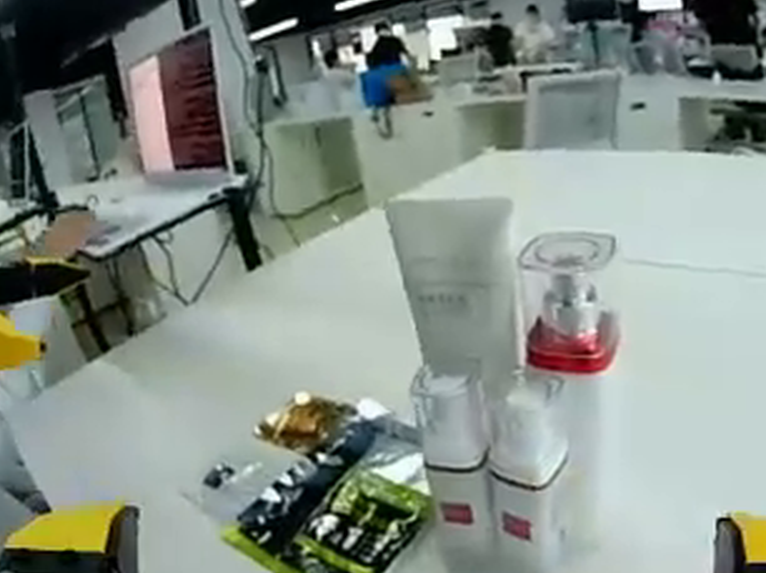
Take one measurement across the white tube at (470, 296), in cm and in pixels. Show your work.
True size: about 5.1 cm
Edges: (406, 296), (514, 296)
Apparent size = 514 - 406 = 108 px
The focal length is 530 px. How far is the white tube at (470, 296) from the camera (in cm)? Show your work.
Depth = focal length * true size / apparent size = 530 * 5.1 / 108 = 25.0 cm
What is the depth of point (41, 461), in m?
0.39
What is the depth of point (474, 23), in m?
5.18
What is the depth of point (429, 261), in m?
0.24
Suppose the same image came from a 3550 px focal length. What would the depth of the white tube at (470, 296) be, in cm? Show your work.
Depth = focal length * true size / apparent size = 3550 * 5.1 / 108 = 167.6 cm
